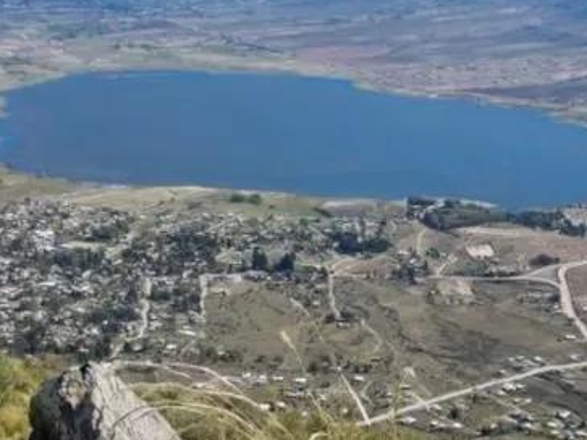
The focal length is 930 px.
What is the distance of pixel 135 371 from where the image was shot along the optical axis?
26.8m

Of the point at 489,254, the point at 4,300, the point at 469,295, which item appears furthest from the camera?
the point at 489,254

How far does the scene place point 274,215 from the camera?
73096 mm

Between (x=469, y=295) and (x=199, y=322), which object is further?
(x=469, y=295)

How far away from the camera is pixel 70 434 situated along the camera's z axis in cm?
442

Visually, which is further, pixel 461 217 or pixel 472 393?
pixel 461 217

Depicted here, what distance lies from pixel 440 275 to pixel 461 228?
49.4 ft

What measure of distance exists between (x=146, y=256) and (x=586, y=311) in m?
25.6

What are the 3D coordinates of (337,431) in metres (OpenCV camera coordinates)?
(0.19, 0.97, 4.33)

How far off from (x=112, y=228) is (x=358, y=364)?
104 feet

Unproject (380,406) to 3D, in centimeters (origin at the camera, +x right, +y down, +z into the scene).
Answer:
(269, 589, 2993)

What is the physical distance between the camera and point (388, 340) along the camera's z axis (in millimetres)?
42709

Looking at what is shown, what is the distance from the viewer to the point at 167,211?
7260 centimetres

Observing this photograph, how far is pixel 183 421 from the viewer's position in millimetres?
5775

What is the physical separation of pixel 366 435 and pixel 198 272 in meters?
49.3

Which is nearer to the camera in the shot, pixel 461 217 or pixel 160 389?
pixel 160 389

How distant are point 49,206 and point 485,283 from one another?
33021mm

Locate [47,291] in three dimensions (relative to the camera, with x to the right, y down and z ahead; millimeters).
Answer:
(-12345, 3613, 45850)

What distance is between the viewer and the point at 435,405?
109ft

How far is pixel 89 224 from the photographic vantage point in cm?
6521

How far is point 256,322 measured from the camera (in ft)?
144

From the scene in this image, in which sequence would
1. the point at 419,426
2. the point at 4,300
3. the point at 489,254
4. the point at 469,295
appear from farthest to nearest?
the point at 489,254
the point at 469,295
the point at 4,300
the point at 419,426

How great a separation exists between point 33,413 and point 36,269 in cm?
4801
